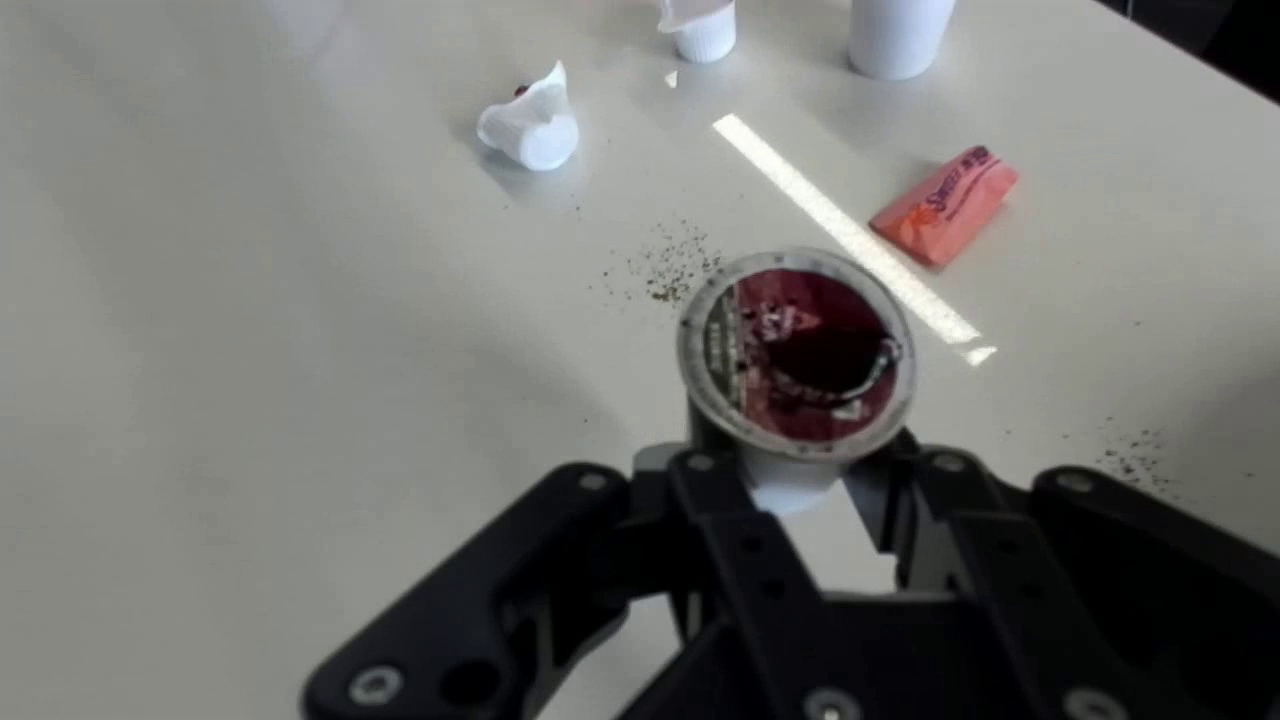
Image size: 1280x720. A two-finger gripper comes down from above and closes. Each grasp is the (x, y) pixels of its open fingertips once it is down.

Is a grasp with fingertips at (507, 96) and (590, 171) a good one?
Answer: Yes

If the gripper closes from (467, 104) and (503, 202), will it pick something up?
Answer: No

